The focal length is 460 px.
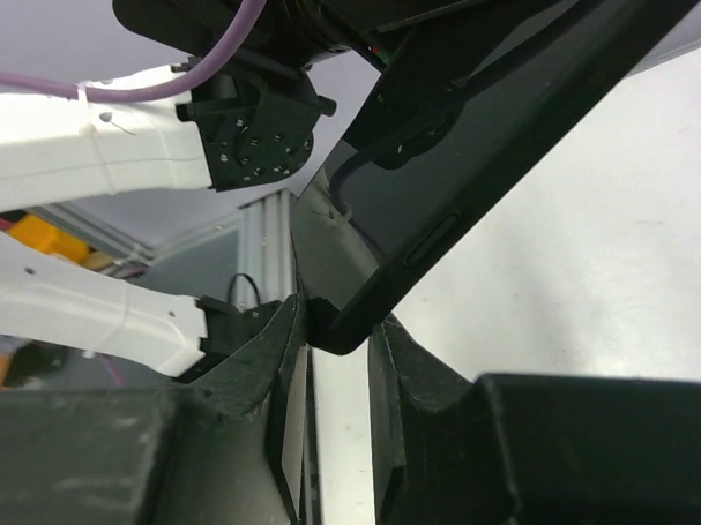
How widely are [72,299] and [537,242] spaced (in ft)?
1.431

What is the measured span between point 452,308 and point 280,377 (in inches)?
16.78

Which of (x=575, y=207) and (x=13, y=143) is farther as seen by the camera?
(x=575, y=207)

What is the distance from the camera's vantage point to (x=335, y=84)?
550 mm

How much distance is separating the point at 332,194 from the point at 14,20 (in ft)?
1.585

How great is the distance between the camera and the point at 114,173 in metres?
0.255

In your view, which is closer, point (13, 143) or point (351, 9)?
point (351, 9)

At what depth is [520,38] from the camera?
99 millimetres

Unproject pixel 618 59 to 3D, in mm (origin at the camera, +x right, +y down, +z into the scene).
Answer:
(49, -37, 82)

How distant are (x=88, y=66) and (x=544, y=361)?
22.22 inches

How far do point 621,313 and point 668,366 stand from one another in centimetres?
5.6

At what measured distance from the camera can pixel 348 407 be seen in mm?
499

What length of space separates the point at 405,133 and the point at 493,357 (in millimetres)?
370

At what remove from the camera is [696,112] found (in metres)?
0.461

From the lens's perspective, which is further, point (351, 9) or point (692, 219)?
point (692, 219)

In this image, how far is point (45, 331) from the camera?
1.133 feet

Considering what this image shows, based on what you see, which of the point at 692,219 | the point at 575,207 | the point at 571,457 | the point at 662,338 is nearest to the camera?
the point at 571,457

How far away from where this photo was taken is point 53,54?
1.550 ft

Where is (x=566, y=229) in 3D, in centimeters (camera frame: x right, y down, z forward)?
(22.5, -3.5, 47.2)

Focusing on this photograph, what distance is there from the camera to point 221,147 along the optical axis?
25.5 centimetres

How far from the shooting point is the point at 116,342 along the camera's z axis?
384 millimetres

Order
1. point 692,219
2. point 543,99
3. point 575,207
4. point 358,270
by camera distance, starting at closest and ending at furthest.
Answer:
point 543,99
point 358,270
point 692,219
point 575,207

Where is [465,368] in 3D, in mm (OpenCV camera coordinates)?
(116, 107, 458)
